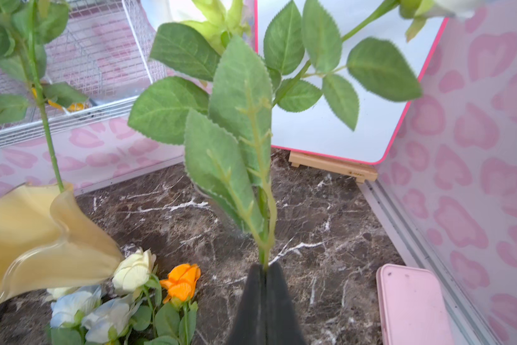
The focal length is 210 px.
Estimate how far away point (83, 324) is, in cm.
34.1
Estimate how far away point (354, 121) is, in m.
0.189
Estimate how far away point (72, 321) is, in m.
0.358
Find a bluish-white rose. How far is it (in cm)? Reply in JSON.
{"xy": [113, 314], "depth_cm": 35.1}
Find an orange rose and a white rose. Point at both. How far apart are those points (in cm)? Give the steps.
Orange rose: at (180, 285), depth ~ 36.7 cm
White rose: at (132, 273), depth ~ 38.7 cm
Offset across the image ~ 9.6 cm
Depth offset = 38.7 - 36.7 = 2.0 cm
Straight-line distance = sqrt(offset across the image**2 + depth offset**2) = sqrt(9.6**2 + 2.0**2) = 9.8 cm
